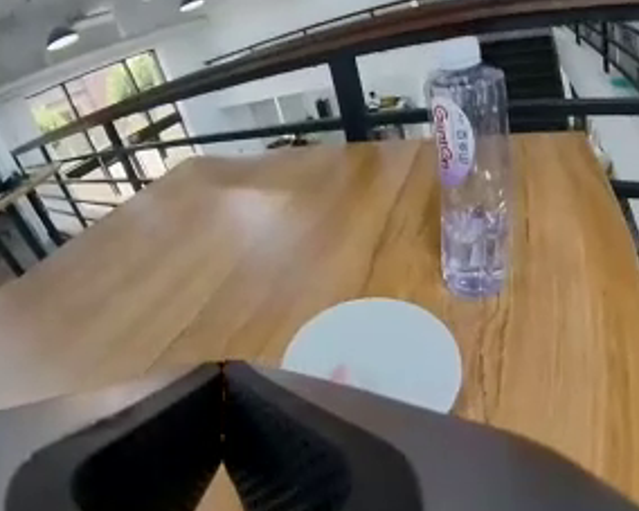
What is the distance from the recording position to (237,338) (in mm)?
352

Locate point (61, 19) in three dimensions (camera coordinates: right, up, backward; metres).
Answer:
(-3.149, 3.026, -2.908)

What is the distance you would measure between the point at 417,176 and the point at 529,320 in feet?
0.990

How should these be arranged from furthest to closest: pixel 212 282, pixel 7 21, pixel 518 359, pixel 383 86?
pixel 383 86 > pixel 7 21 > pixel 212 282 > pixel 518 359

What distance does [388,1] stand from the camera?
13.208 ft

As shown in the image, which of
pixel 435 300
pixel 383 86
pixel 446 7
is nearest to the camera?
pixel 435 300

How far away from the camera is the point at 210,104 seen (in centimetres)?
571.5

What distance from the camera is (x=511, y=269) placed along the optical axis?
13.49 inches

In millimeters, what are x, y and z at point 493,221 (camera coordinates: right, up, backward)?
(148, 26, -287)

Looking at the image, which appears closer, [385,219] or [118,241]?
[385,219]

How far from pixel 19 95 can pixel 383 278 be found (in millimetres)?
5120

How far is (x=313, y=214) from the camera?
51.4 centimetres

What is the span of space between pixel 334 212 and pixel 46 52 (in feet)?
15.913

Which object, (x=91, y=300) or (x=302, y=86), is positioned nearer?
(x=91, y=300)

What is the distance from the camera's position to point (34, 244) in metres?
1.550

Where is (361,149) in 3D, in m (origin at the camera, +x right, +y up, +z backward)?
(0.087, 0.206, -0.665)

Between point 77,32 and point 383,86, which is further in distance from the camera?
point 383,86

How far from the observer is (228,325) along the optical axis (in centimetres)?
36.9

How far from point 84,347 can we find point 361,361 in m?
0.340

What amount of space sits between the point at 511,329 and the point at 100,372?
0.421 meters

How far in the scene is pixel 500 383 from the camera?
259 millimetres

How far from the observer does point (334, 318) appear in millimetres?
338

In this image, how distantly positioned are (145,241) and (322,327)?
0.395 metres
